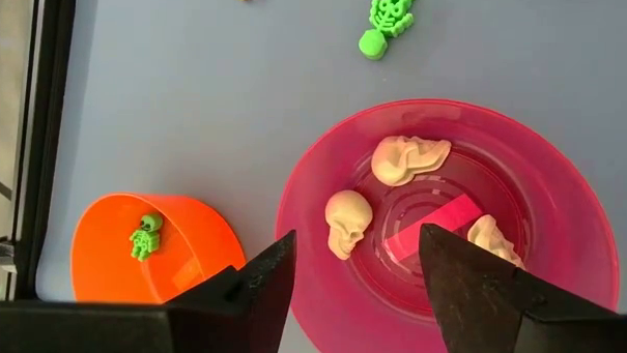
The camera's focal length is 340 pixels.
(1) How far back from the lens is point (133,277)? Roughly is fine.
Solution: About 0.24 m
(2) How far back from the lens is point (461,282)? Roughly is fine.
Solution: About 0.08 m
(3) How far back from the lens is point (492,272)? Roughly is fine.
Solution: About 0.07 m
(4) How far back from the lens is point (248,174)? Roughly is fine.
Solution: About 0.20 m
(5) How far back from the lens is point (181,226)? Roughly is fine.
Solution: About 0.18 m
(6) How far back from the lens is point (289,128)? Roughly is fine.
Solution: About 0.19 m
